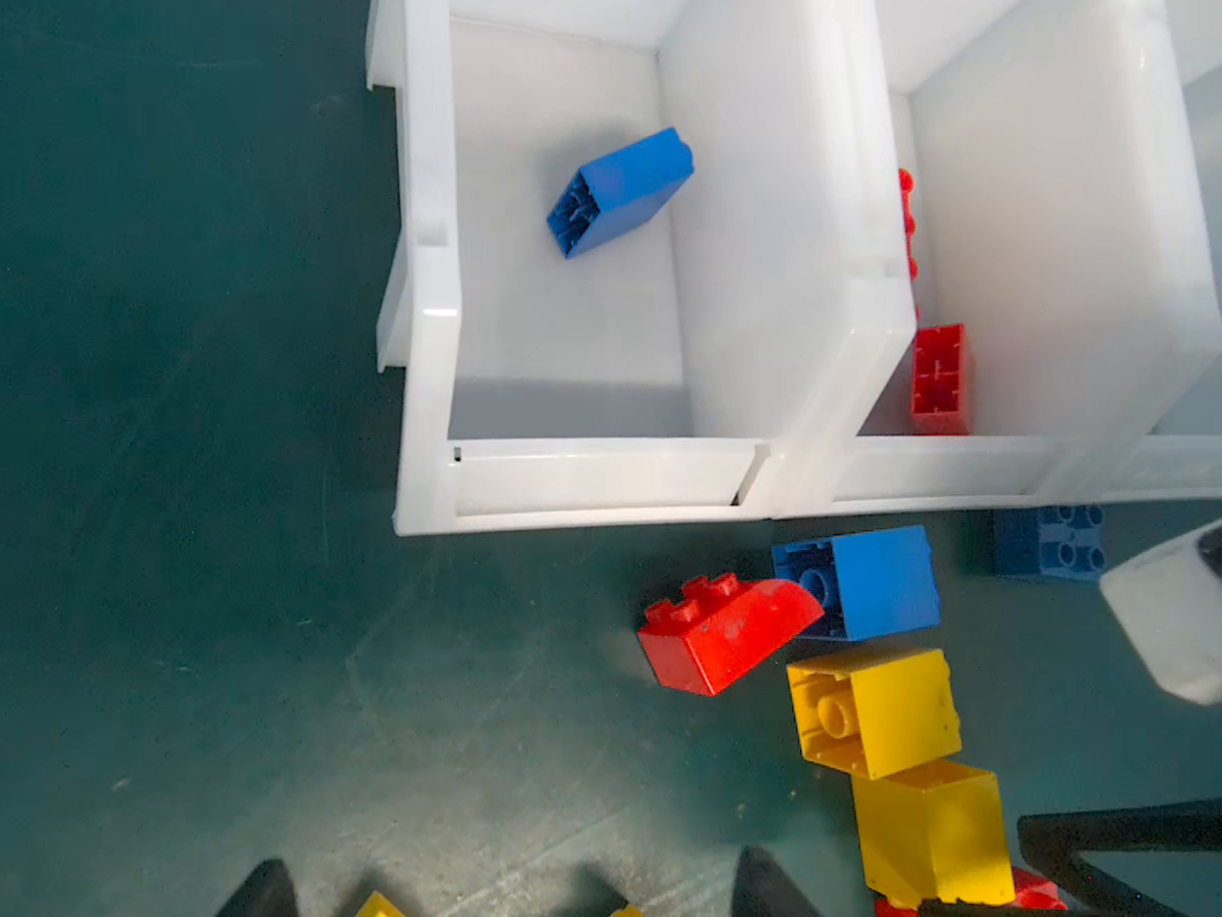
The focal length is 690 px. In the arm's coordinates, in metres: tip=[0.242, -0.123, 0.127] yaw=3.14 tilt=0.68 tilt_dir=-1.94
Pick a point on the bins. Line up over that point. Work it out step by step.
Bins: at (426, 237)
Where the gripper would land: (395, 709)
Error right in the picture ~ -0.006 m, ignoring height (the point only appears right of the landing spot because of the viewpoint)
Error up in the picture ~ 0.102 m
Picture right, in the arm's axes = (cos(yaw), sin(yaw)) = (cos(3.14), sin(3.14)) = (-1.000, 0.002)
Picture up, in the arm's axes = (-sin(yaw), cos(yaw)) = (-0.002, -1.000)
Move = error right * picture right + error up * picture up = -0.006 * (-1.000, 0.002) + 0.102 * (-0.002, -1.000) = (0.006, -0.102) m
New position = tip + move = (0.242, -0.123) + (0.006, -0.102) = (0.248, -0.225) m
Length of the move = sqrt(0.006**2 + (-0.102)**2) = 0.102 m
Lined up to begin with (within 0.02 m)? 0.102 >= 0.02, so no
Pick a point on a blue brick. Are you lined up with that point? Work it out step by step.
Blue brick: at (618, 192)
Where the gripper would land: (395, 709)
Error right in the picture ~ 0.059 m
Error up in the picture ~ 0.143 m
Picture right, in the arm's axes = (cos(yaw), sin(yaw)) = (cos(3.14), sin(3.14)) = (-1.000, 0.002)
Picture up, in the arm's axes = (-sin(yaw), cos(yaw)) = (-0.002, -1.000)
Move = error right * picture right + error up * picture up = 0.059 * (-1.000, 0.002) + 0.143 * (-0.002, -1.000) = (-0.059, -0.143) m
New position = tip + move = (0.242, -0.123) + (-0.059, -0.143) = (0.183, -0.266) m
Length of the move = sqrt((-0.059)**2 + (-0.143)**2) = 0.155 m
Lined up (within 0.02 m)? 0.155 >= 0.02, so no
